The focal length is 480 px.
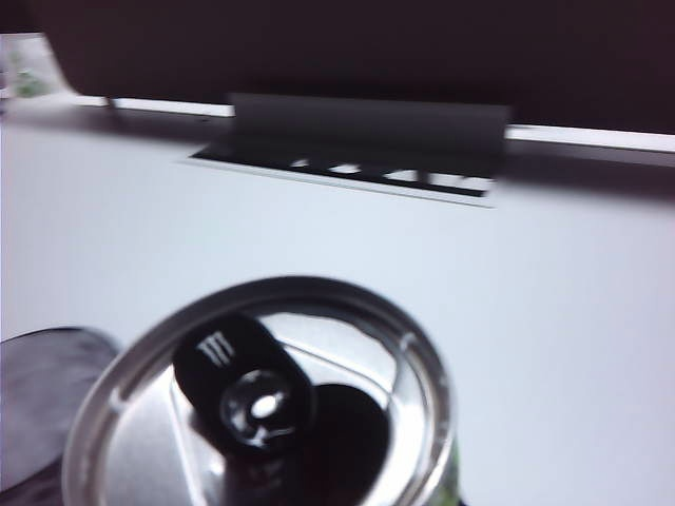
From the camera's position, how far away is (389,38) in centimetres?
50.9

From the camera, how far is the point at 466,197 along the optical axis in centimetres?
44.1

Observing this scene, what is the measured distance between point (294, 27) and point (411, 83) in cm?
15.1

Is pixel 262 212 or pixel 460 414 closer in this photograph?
pixel 460 414

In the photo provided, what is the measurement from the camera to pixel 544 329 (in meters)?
0.293

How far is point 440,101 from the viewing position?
524 mm

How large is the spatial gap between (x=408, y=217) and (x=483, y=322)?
0.471 feet

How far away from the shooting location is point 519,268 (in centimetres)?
34.6

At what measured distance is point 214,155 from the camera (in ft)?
1.968

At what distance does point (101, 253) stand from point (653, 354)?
42.4 centimetres

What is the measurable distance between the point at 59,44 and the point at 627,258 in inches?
33.36

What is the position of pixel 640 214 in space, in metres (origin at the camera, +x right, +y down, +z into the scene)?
(0.239, -0.030, 0.387)

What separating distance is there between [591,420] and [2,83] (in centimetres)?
120.8

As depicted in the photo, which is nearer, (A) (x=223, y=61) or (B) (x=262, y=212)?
(B) (x=262, y=212)

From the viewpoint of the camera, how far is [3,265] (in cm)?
43.3

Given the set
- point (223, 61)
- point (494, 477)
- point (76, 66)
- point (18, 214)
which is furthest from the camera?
point (76, 66)

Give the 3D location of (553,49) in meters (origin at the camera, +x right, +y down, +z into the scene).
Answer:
(0.192, -0.185, 0.441)

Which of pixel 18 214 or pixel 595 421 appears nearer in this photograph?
pixel 595 421

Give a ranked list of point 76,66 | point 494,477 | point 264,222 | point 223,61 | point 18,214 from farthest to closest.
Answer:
point 76,66
point 223,61
point 18,214
point 264,222
point 494,477

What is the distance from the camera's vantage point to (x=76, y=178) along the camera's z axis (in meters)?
0.588

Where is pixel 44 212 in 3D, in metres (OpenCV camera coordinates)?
(-0.319, -0.042, 0.515)

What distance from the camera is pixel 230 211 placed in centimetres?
47.2

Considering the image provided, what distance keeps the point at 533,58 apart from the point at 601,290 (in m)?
0.249
